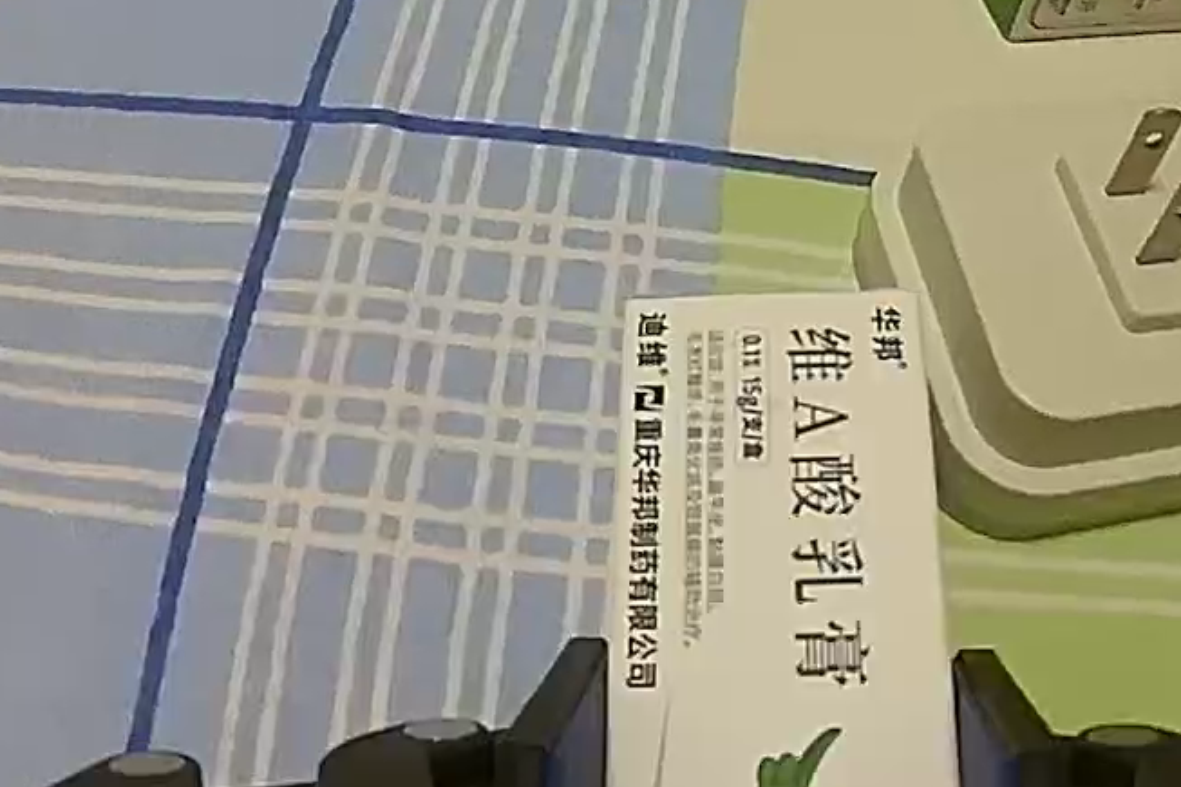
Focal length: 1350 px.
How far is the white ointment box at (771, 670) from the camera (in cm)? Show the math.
Physical size ≈ 3.6 cm
Endpoints: (610, 670), (952, 670)
Apparent size = 952 − 610 = 342 px
Depth = focal length × physical size / apparent size = 1350 × 3.6 / 342 = 14.2 cm
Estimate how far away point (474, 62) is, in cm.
22.4
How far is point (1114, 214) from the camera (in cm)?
19.1
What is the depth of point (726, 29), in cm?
23.7
